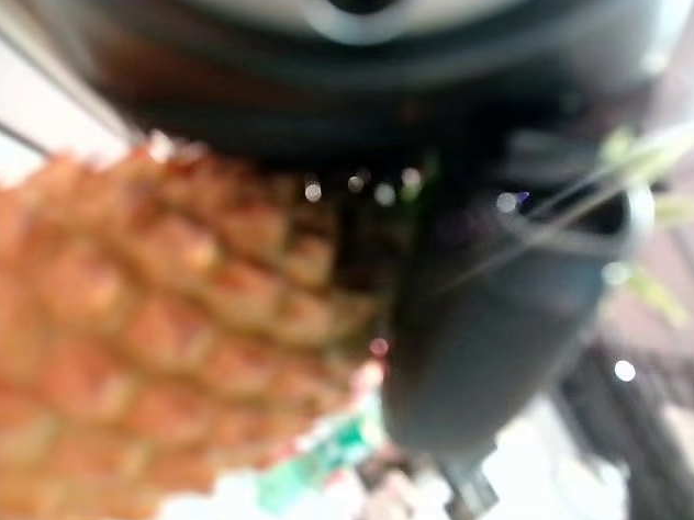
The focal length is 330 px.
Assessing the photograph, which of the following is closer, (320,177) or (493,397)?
(493,397)

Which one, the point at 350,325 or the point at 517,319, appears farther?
the point at 350,325

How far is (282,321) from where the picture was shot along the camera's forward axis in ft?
0.222

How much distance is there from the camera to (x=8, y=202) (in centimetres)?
6.6

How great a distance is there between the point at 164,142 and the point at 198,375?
4.8cm

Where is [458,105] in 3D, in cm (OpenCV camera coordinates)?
(1.8, -2.5, 5.5)

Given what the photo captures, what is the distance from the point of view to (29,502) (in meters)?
0.066

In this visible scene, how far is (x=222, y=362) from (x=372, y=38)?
6.2cm

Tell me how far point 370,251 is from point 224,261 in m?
0.036

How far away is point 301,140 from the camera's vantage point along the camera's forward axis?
0.067m

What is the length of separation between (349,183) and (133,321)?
0.056 m

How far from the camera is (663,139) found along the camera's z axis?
11.5cm

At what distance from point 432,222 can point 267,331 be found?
1.54 inches

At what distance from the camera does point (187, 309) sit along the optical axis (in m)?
0.062

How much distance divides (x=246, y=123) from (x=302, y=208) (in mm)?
22

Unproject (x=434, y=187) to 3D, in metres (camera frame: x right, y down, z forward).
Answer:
(0.017, -0.015, 0.066)

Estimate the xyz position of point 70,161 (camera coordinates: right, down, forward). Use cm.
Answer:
(-6.2, -2.2, 7.9)

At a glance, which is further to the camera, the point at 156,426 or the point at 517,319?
the point at 156,426

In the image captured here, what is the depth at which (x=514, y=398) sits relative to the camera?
60 mm

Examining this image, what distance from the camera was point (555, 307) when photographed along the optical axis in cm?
4.6

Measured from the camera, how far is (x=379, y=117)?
61mm
